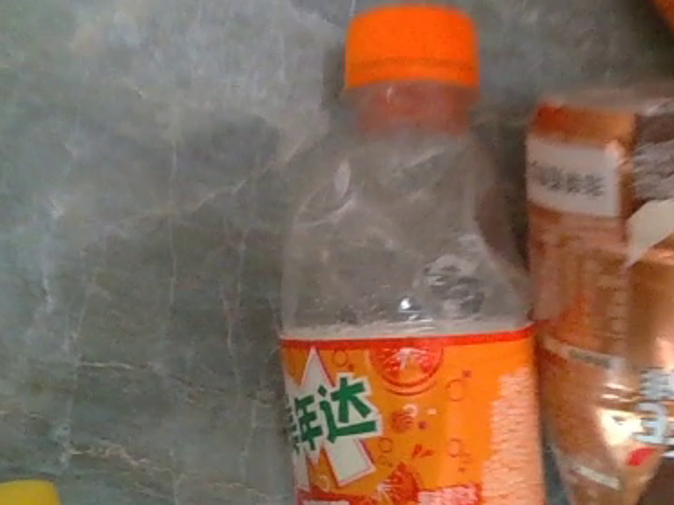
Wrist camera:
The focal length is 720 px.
Estimate the physical length of the orange cap from the picture. Measure in inches. Reply in plain English. A ruler laid along the orange cap would read about 1.1 inches.
Give me the width of the orange cap, please. Measure in inches. Reply in plain English. The estimated width of the orange cap is 0.6 inches.
